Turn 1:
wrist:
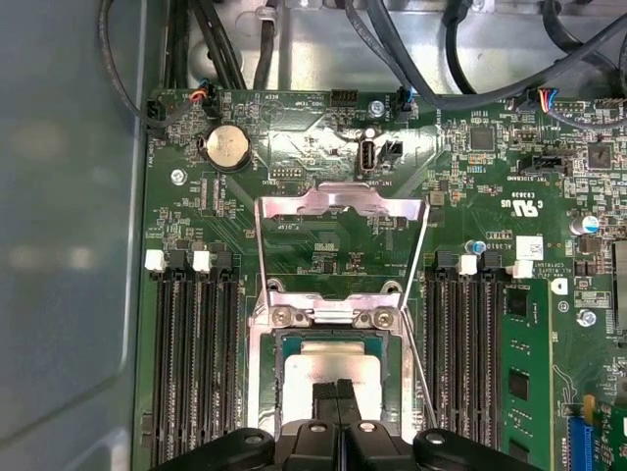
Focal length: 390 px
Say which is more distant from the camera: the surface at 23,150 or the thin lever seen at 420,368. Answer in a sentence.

For the surface at 23,150 versus the thin lever seen at 420,368, the deeper object is the thin lever seen at 420,368.

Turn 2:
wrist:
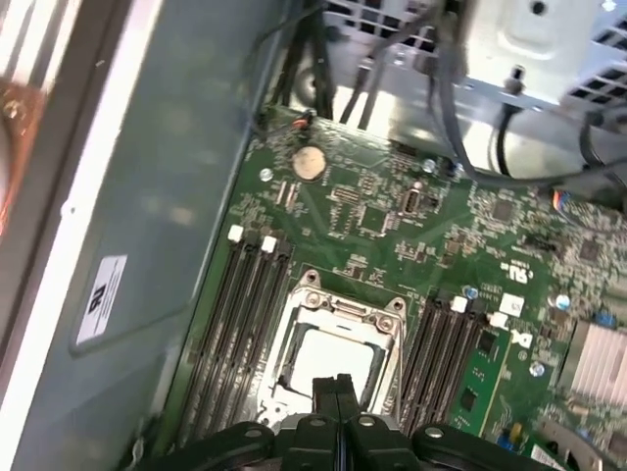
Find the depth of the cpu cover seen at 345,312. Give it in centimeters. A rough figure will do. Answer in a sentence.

The cpu cover seen at 345,312 is at a depth of 23 cm.

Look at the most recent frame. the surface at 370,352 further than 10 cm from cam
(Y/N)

Y

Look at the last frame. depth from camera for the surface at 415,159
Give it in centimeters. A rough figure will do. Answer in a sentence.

In camera coordinates, the surface at 415,159 has a depth of 24 cm.

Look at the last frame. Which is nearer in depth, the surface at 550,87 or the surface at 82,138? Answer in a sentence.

The nearer to the camera, of the surface at 550,87 and the surface at 82,138, is the surface at 82,138.

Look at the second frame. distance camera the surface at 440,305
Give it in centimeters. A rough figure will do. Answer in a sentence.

The range from the camera to the surface at 440,305 is 22 cm.

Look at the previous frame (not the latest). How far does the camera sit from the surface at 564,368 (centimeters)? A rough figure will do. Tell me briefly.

The surface at 564,368 is at a depth of 18 cm.

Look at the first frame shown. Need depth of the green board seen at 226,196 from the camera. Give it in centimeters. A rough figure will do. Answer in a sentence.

The depth of the green board seen at 226,196 is 19 cm.

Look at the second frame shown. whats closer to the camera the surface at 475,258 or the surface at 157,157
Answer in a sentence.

Of the surface at 475,258 and the surface at 157,157, the shallower in depth is the surface at 157,157.

